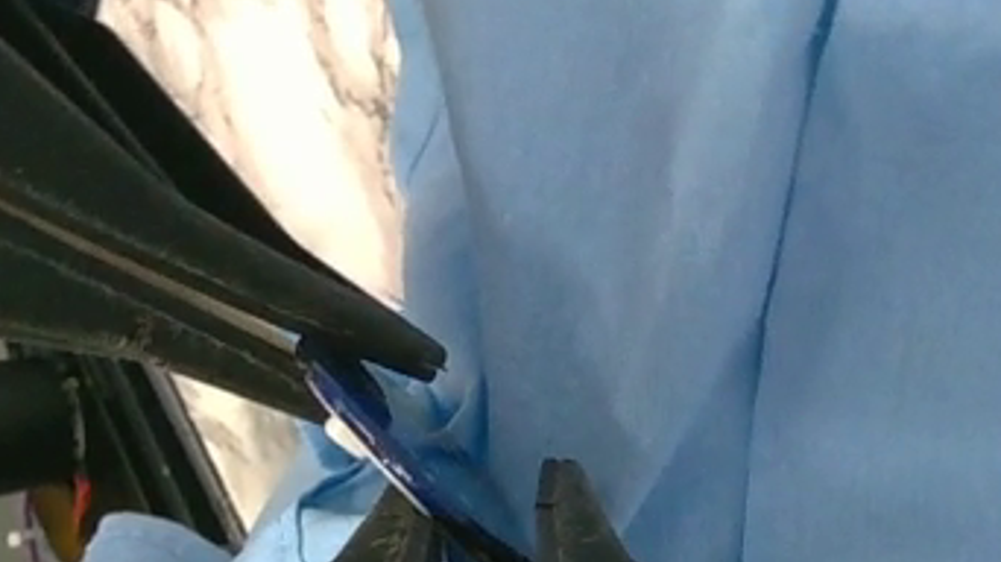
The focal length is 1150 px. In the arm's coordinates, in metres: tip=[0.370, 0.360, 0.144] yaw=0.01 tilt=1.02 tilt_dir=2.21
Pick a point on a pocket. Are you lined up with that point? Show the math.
Pocket: pixel (981, 291)
Going straight down, the gripper lands at: (805, 407)
Gap right in the picture ≈ 0.024 m
Gap up in the picture ≈ 0.021 m
Picture right, in the arm's axes = (cos(yaw), sin(yaw)) = (cos(0.01), sin(0.01)) = (1.000, 0.010)
Picture up, in the arm's axes = (-sin(yaw), cos(yaw)) = (-0.010, 1.000)
Move = gap right × picture right + gap up × picture up = 0.024 × (1.000, 0.010) + 0.021 × (-0.010, 1.000) = (0.024, 0.021) m
New position = tip + move = (0.370, 0.360) + (0.024, 0.021) = (0.394, 0.381) m
Length of the move = √(0.024² + 0.021²) = 0.032 m
Lined up (within 0.02 m)? 0.032 ≥ 0.02, so no
